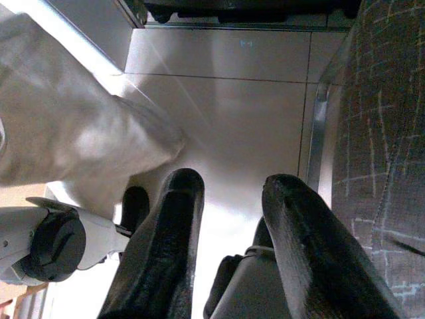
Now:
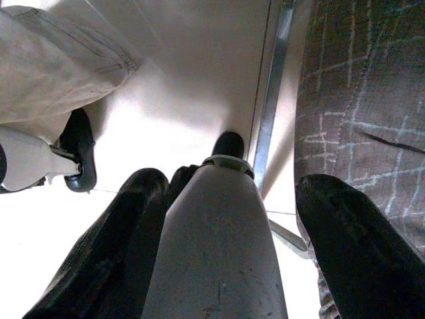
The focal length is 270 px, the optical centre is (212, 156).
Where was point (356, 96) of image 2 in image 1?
[382, 206]
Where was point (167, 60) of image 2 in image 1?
[213, 143]
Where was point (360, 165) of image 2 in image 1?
[397, 273]
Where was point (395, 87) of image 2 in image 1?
[418, 201]
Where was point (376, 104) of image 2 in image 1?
[402, 215]
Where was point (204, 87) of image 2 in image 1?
[247, 166]
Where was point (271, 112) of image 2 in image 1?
hidden
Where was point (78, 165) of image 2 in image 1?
[130, 239]
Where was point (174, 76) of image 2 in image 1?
[219, 157]
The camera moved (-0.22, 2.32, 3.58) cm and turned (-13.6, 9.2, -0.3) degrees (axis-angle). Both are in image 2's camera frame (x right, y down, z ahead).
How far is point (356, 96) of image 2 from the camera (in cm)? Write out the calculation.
Match in image 1: (382, 206)
Lens distortion: small
Without the rotation = (382, 206) rotated by (13.6, -9.2, 0.3) degrees = (324, 141)
Shift in y = 141 - 96 = 45 px
Pixels from centre = 141 - 156 = -15 px
Depth = (focal length × move down - pixels from centre × move ahead) / shift = (270 × 2.32 - (-15) × 3.58) / 45 = (626.4 - (-53.7)) / 45 = 680.1 / 45 = 15.1 cm
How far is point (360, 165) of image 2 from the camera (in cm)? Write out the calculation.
Match in image 1: (397, 273)
Lens distortion: small
Without the rotation = (397, 273) rotated by (13.6, -9.2, 0.3) degrees = (329, 197)
Shift in y = 197 - 165 = 32 px
Pixels from centre = 197 - 156 = 41 px
Depth = (focal length × move down - pixels from centre × move ahead) / shift = (270 × 2.32 - 41 × 3.58) / 32 = (626.4 - 146.78) / 32 = 479.62 / 32 = 15.0 cm
